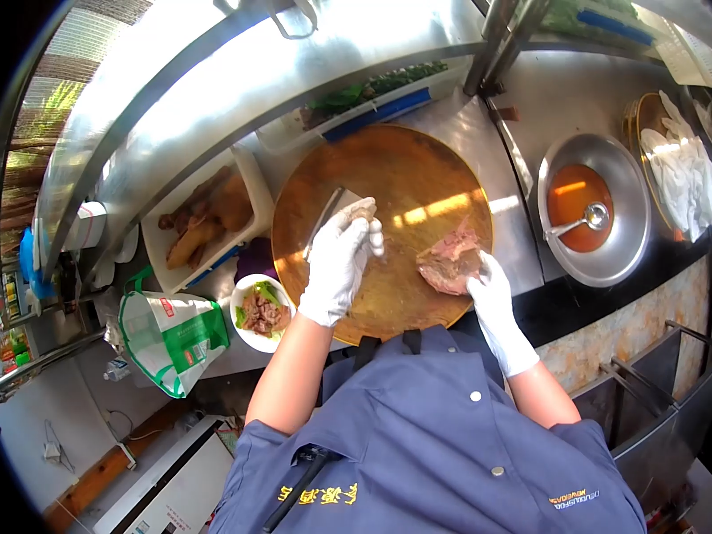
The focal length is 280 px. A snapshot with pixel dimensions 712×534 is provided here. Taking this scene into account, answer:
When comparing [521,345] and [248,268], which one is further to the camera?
[248,268]

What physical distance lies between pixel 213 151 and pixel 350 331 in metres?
0.46

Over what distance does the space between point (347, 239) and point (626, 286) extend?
1820 mm

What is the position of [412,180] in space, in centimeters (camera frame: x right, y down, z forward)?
(10.9, -17.2, 52.0)

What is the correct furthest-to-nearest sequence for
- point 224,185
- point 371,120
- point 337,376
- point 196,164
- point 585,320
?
point 585,320 → point 224,185 → point 337,376 → point 371,120 → point 196,164

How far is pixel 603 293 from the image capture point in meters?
1.15

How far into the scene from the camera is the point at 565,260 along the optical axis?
0.46m

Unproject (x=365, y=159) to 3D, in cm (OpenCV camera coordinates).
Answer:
(1.5, -21.9, 52.9)

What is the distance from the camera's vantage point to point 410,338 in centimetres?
44.9

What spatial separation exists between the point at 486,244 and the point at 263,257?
0.51 metres

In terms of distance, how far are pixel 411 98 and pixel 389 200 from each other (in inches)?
8.58

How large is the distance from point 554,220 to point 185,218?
0.98 m

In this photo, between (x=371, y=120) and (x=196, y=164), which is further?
(x=371, y=120)

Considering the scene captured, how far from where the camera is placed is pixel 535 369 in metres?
0.34

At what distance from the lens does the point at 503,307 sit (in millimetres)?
408

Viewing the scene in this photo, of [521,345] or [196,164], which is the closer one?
[521,345]

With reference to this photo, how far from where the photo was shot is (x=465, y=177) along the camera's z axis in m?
0.50

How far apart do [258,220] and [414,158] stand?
13.39 inches

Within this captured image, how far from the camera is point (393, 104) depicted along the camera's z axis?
46.9cm

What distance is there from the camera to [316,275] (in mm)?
355

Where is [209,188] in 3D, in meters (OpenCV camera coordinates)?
(-0.395, -0.209, 0.635)

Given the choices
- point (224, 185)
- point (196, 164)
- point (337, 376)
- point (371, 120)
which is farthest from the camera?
point (224, 185)

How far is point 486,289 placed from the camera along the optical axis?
0.43 m
